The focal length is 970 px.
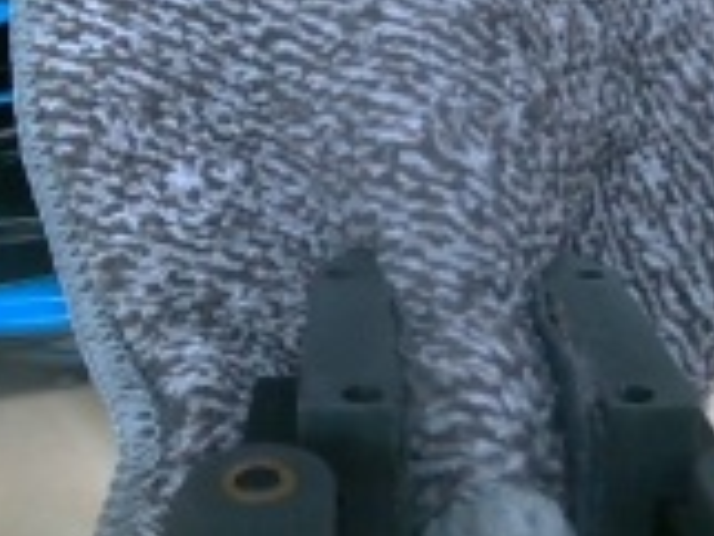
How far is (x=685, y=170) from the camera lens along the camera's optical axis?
0.325 ft

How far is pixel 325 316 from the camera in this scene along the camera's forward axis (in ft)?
0.269

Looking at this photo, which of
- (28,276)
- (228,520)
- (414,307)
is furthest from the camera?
(28,276)

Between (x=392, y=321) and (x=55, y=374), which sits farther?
(x=55, y=374)

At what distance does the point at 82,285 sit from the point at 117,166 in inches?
0.49

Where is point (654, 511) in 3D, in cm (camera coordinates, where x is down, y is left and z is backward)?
(1.9, -2.3, -7.4)

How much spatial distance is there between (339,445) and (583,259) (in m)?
0.035

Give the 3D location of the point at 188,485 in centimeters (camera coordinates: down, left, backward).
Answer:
(1.5, 1.2, -6.6)

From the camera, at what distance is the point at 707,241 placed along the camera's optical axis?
0.321 feet

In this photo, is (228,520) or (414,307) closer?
(228,520)

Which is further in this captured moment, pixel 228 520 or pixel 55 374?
pixel 55 374

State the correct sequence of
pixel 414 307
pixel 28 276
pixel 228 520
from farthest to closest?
pixel 28 276, pixel 414 307, pixel 228 520

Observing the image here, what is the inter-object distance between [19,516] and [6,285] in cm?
3.7

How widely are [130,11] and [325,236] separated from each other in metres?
0.031

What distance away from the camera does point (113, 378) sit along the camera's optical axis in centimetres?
9.5

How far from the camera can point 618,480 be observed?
73 mm

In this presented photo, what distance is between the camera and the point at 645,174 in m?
0.099

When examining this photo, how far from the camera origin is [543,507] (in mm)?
79

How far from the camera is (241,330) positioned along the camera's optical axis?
92mm

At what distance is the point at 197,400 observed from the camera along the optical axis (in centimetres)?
9.1

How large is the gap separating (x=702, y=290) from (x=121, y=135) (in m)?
0.060

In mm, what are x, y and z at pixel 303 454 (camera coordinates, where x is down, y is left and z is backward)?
(13, 4, -70)

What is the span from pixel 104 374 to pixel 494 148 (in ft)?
0.145
